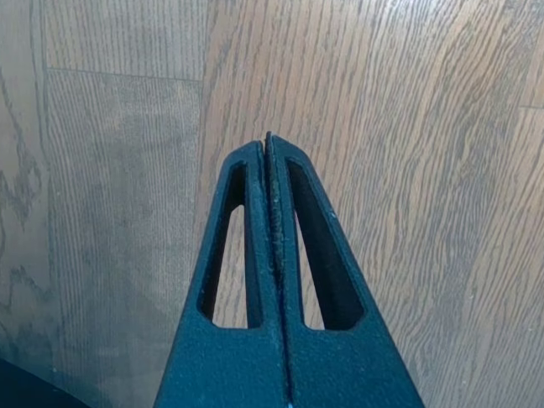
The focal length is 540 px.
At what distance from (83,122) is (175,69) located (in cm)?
8.9

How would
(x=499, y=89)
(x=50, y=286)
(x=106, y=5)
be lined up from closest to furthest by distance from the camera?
(x=106, y=5) < (x=499, y=89) < (x=50, y=286)

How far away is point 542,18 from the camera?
419 mm

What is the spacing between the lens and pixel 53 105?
41.9 cm

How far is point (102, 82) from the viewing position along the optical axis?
414mm

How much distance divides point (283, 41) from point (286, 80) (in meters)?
0.030

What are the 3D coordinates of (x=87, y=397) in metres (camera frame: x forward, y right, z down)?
(0.541, -0.189, 0.197)

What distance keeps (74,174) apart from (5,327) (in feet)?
0.593

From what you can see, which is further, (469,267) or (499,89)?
(469,267)

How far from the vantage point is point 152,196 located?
0.456m

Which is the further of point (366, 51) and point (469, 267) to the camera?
point (469, 267)

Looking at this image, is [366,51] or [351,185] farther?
[351,185]

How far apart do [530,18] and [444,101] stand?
85 millimetres

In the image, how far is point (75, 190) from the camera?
1.477ft

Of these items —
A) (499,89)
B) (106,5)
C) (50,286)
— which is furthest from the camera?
(50,286)

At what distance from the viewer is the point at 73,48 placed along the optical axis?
0.401 m

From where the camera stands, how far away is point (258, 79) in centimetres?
42.2

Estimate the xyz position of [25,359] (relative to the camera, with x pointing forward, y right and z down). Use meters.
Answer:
(0.519, -0.245, 0.154)

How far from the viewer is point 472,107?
1.457ft

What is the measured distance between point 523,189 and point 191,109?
288mm

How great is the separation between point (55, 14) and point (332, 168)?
0.252 meters

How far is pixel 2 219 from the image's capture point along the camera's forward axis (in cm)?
45.6

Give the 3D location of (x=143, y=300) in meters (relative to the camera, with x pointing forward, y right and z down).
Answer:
(0.499, -0.122, 0.090)
